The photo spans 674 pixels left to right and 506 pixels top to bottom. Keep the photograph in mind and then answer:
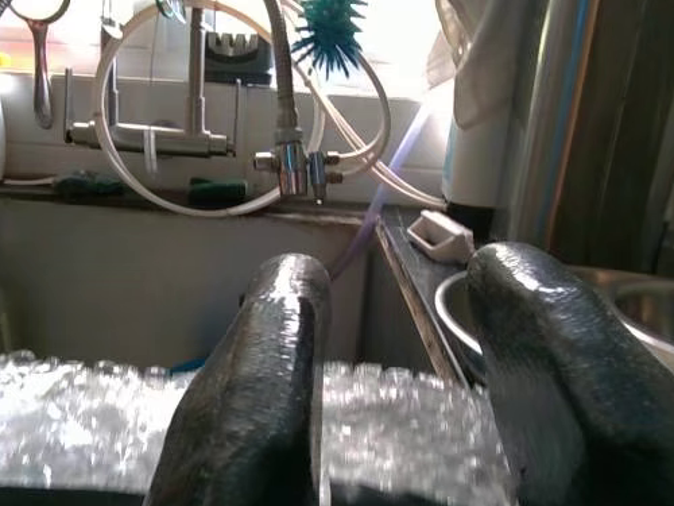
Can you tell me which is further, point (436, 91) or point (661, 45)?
point (436, 91)

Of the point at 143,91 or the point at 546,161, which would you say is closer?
the point at 546,161

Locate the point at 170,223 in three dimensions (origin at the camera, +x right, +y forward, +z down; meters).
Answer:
(-0.187, 0.590, -0.033)

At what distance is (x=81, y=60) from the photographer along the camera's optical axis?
0.613 meters

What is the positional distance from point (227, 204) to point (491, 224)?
28.0 centimetres

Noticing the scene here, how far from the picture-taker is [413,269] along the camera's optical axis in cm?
40.7

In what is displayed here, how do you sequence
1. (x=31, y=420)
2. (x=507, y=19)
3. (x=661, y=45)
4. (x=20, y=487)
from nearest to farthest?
(x=20, y=487)
(x=31, y=420)
(x=661, y=45)
(x=507, y=19)

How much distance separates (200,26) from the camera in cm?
56.4

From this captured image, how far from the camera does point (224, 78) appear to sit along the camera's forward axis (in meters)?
0.611

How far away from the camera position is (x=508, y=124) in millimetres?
463

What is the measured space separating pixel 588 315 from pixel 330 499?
0.300 feet

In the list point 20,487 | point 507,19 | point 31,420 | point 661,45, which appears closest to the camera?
point 20,487

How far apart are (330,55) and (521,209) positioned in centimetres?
19.4

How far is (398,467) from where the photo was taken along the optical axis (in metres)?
0.147

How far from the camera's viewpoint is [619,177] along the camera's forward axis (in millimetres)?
384

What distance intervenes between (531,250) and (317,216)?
508 millimetres

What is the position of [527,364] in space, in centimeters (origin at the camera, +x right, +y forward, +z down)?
(2.6, 7.3, 1.5)

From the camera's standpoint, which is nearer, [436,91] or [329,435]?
[329,435]

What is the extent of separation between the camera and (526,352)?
0.073 m

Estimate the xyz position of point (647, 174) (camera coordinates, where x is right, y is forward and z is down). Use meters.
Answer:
(0.217, 0.383, -0.055)

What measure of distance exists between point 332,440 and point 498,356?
0.263 feet

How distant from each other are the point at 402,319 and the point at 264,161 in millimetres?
167

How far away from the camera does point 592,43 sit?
36.9cm
